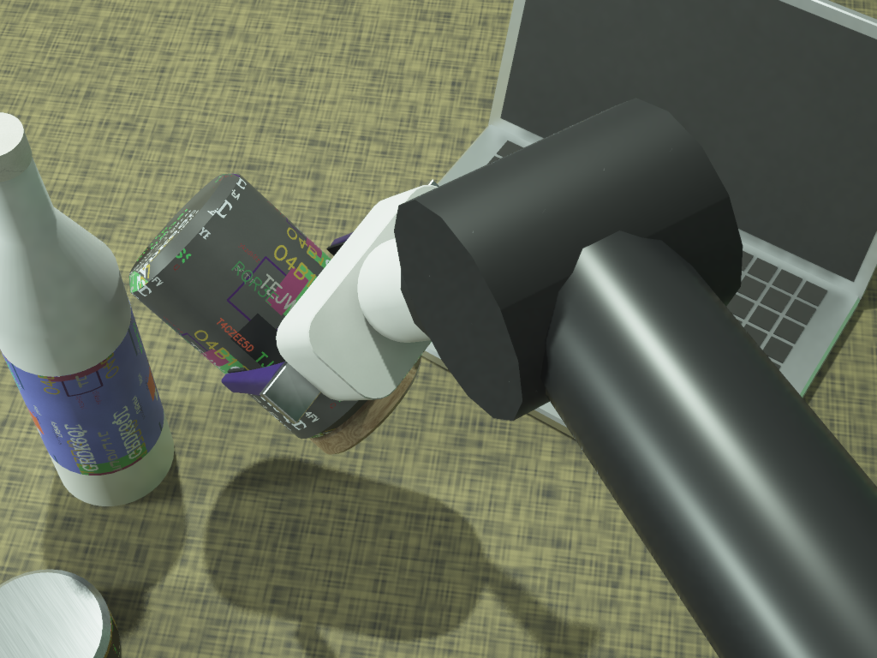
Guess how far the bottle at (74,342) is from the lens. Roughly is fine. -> Around 29in.
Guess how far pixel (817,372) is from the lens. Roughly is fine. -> Around 36in.
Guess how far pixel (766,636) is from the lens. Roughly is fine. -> Around 14in.
